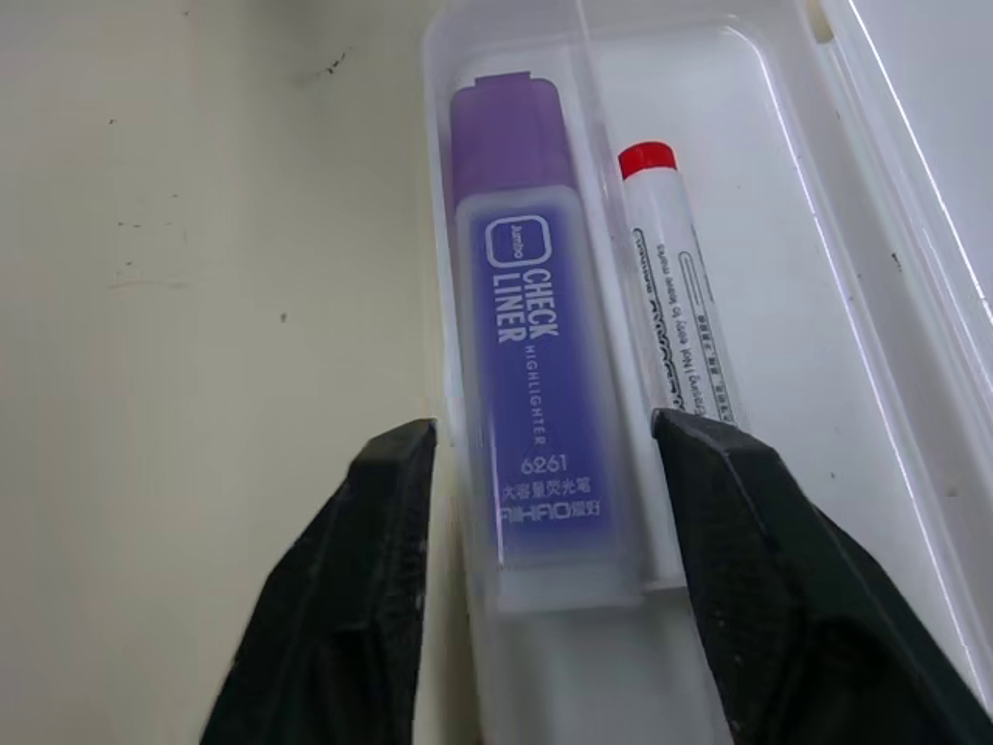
Side to side, the width of the purple highlighter is about 1.0 inches.
The distance between the lens and the purple highlighter is 4.0 inches.
The red marker appears at a camera distance of 4.7 inches.
